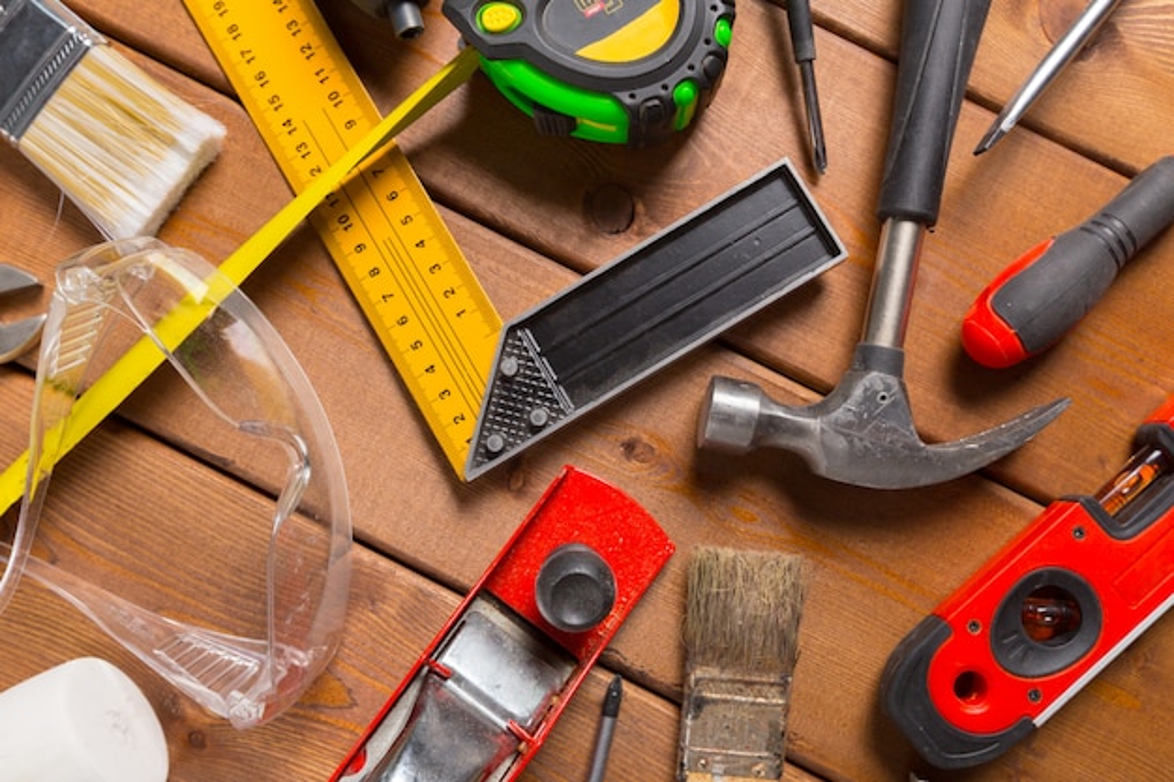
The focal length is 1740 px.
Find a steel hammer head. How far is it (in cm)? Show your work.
Location: (856, 430)
Opposite edges: (702, 415), (1036, 434)
Apparent size = √((1036 − 702)² + (434 − 415)²) = 335 px
True size ≈ 12.0 cm
Depth = focal length × true size / apparent size = 1740 × 12.0 / 335 = 62.3 cm
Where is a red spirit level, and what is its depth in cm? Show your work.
Location: (1039, 614)
Opposite edges: (916, 745), (1171, 396)
Apparent size = √((1171 − 916)² + (745 − 396)²) = 432 px
True size ≈ 15.5 cm
Depth = focal length × true size / apparent size = 1740 × 15.5 / 432 = 62.4 cm
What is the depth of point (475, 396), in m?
0.65
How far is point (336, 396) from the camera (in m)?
0.66
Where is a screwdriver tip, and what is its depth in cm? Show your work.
Location: (812, 115)
Opposite edges: (805, 60), (822, 173)
Apparent size = √((822 − 805)² + (173 − 60)²) = 114 px
True size ≈ 4.2 cm
Depth = focal length × true size / apparent size = 1740 × 4.2 / 114 = 64.1 cm
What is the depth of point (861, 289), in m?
0.66
